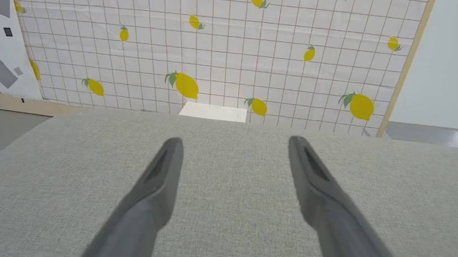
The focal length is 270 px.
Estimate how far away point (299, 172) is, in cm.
9.2
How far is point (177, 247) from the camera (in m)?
0.220
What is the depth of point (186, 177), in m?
0.292
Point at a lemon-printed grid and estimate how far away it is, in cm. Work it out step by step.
Position in the image: (239, 55)
Endpoints: (20, 14), (406, 52)
Apparent size = sqrt((406 - 20)**2 + (52 - 14)**2) = 388 px
Actual size ~ 122.9 cm
Distance = focal length * actual size / apparent size = 270 * 122.9 / 388 = 85.5 cm
